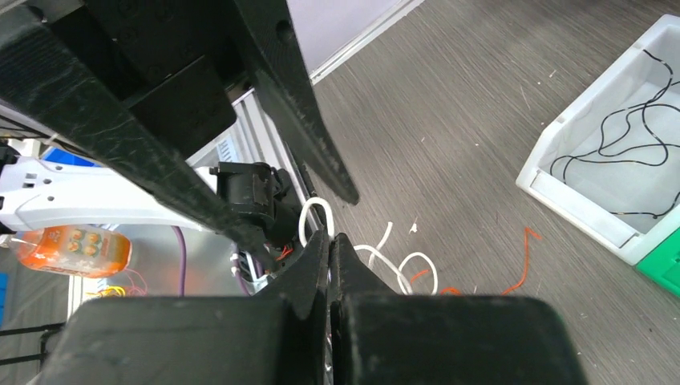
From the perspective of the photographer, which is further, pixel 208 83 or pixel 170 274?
pixel 170 274

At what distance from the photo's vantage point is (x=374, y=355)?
0.101 ft

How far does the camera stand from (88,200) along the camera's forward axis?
342 mm

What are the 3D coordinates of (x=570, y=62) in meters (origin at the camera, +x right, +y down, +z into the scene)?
(0.276, -0.157, 0.403)

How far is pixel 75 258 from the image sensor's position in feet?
1.913

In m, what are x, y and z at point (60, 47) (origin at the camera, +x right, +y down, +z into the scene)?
(-0.074, -0.040, 0.092)

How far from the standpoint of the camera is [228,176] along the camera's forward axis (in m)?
0.401

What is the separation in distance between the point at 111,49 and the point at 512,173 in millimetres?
390

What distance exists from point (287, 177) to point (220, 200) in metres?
0.416

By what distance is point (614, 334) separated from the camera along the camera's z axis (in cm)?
30.2

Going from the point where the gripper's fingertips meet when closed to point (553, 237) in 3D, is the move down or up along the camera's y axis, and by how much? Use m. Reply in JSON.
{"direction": "down", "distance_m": 0.024}

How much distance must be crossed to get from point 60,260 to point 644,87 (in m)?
0.833

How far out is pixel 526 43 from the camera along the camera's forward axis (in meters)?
0.438

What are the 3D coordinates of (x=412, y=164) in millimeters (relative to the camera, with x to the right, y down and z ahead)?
(101, -43, 458)

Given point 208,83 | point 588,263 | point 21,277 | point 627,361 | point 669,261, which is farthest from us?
point 21,277

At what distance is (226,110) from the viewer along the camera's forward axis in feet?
0.560

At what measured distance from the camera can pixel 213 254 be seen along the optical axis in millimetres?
573

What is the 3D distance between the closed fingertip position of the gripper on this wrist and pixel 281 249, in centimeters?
35.0

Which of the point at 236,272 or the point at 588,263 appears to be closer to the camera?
the point at 588,263

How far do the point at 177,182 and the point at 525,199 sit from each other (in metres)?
0.364

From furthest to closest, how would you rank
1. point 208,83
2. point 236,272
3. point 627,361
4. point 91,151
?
point 236,272 → point 627,361 → point 208,83 → point 91,151

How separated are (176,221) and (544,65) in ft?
1.545

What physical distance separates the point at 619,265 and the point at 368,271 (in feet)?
1.111

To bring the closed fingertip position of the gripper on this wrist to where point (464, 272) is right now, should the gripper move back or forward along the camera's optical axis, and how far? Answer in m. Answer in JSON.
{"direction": "forward", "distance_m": 0.230}

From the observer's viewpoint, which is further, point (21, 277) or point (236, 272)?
point (21, 277)

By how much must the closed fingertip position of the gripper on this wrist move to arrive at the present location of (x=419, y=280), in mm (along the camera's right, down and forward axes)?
(100, 78, 251)

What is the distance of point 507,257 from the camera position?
1.194ft
